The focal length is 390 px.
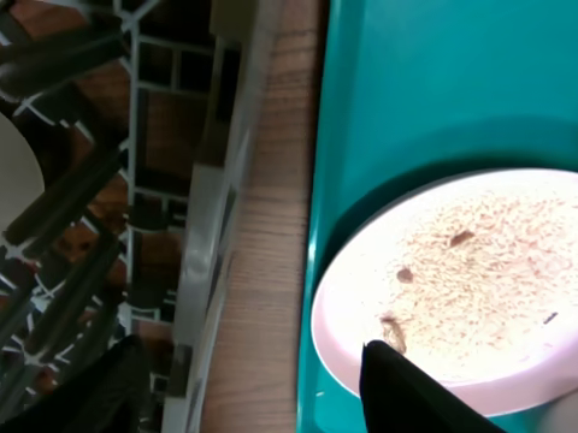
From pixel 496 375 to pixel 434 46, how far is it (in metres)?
0.225

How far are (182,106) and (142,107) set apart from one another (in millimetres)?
19

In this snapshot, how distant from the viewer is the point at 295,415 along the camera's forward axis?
31.5 cm

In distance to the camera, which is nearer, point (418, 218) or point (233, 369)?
point (418, 218)

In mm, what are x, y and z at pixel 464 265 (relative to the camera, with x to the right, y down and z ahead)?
(99, 28, 230)

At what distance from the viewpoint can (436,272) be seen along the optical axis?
23.3 centimetres

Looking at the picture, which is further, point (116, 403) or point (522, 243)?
point (522, 243)

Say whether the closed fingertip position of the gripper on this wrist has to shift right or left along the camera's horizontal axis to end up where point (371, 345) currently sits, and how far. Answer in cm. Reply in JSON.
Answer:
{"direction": "right", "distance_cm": 2.8}

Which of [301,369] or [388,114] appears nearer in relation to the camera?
[388,114]

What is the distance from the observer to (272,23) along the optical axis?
168 millimetres

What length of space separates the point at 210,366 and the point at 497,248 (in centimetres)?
20.5

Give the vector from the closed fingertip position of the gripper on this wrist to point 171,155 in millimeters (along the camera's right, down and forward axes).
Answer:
(-51, -65, 101)

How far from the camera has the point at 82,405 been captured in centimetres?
5.9

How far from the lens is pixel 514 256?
0.742ft

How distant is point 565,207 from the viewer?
0.205 meters

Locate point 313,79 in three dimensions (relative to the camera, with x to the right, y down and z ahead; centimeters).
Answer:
(1.1, -6.3, 18.3)

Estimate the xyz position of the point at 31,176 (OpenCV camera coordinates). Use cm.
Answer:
(-11.9, -1.9, 17.1)

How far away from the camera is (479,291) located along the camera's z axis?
9.47 inches

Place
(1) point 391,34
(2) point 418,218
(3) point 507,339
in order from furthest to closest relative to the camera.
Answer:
1. (3) point 507,339
2. (2) point 418,218
3. (1) point 391,34

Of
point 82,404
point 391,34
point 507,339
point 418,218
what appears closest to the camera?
point 82,404

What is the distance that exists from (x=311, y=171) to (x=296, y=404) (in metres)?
0.185

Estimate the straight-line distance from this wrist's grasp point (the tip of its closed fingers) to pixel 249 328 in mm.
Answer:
177

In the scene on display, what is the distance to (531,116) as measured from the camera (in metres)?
0.193

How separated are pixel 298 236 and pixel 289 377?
0.126 metres

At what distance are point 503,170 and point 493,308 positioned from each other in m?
0.097

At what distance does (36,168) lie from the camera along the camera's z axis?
0.571 ft

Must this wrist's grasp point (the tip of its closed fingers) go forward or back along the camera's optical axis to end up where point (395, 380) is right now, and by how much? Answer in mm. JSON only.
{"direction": "back", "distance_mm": 19}
